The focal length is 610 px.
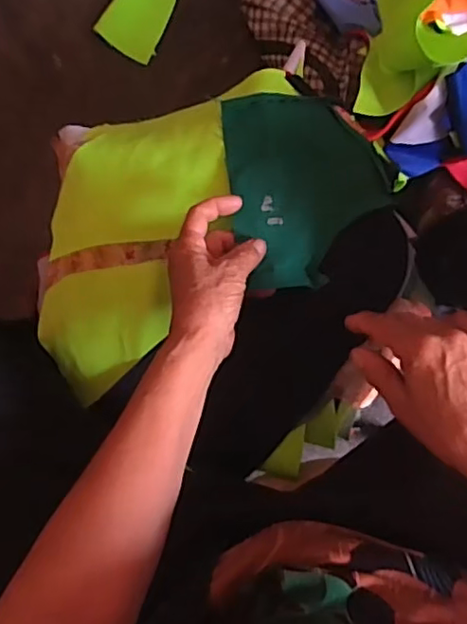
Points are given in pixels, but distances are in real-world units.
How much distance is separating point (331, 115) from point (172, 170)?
160 mm

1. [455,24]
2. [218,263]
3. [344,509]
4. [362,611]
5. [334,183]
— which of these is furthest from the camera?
[455,24]

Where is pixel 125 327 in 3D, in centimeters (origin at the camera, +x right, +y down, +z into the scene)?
(-9.8, 1.4, 55.2)

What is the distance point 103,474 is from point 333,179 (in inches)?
12.54

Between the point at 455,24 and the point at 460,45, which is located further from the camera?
the point at 455,24

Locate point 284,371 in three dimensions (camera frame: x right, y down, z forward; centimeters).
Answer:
(5.4, 6.3, 65.7)

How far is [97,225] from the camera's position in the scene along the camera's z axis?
0.57 meters

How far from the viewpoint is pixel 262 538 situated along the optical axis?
1.308 feet

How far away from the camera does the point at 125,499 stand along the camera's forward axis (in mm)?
386

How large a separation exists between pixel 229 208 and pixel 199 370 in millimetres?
146

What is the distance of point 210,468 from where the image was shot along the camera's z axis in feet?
2.16

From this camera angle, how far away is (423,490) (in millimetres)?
631

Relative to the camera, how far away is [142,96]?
0.91m

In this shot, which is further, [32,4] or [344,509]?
[32,4]

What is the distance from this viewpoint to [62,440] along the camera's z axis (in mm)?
525

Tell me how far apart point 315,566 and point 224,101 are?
1.317 feet

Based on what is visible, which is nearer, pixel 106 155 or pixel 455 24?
pixel 106 155

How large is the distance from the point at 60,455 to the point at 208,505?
0.20 m

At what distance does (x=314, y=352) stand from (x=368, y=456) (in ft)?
0.41

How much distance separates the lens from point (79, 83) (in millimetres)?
911

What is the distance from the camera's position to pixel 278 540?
0.39 m

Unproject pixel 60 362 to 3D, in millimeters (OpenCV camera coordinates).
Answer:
(-165, 48, 578)

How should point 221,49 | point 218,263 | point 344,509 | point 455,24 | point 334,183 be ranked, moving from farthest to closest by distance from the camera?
point 221,49
point 455,24
point 344,509
point 334,183
point 218,263
